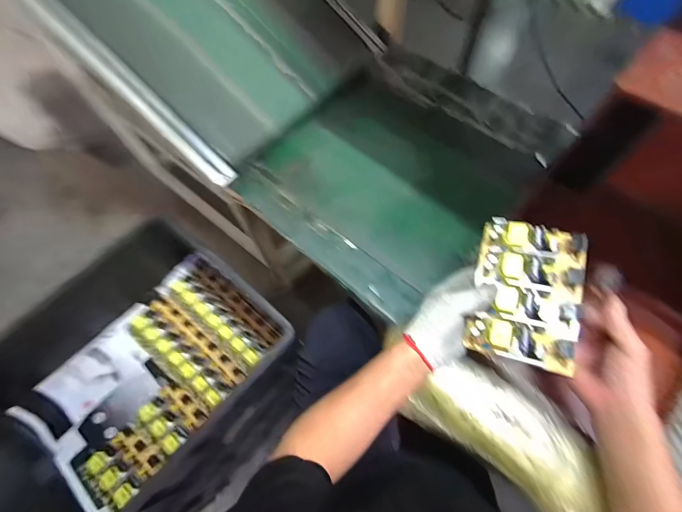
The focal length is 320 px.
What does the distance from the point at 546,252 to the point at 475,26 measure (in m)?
1.381

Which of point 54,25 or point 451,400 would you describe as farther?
point 54,25

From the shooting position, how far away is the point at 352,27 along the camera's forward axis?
86.2 cm

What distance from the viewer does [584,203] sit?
0.769 m

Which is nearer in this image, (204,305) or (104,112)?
(204,305)

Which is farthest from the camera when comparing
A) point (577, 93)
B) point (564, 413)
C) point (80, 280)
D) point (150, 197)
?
point (150, 197)

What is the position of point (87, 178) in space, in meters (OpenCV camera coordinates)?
(-1.553, -0.474, 1.944)

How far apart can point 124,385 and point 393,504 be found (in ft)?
2.379

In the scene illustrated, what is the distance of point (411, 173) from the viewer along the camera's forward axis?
99.0 centimetres

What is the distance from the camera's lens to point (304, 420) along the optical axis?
1.370ft

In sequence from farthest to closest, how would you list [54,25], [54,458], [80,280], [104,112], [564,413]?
[104,112], [80,280], [54,458], [54,25], [564,413]

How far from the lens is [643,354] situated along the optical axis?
0.408 meters

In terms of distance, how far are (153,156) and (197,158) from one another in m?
1.268

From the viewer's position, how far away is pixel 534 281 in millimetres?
428

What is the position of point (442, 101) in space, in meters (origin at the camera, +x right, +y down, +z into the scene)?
(0.295, -0.449, 0.925)

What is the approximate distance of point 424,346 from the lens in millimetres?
410

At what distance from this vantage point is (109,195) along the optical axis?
2.026 meters

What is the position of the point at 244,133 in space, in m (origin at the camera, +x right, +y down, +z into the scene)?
(-0.204, -0.258, 0.670)

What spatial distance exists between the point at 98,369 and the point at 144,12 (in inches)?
32.65

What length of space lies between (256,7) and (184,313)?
803 millimetres

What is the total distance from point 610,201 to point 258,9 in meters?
0.941

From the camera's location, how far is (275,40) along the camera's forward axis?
76.9cm

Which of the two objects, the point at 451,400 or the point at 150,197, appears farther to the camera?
the point at 150,197
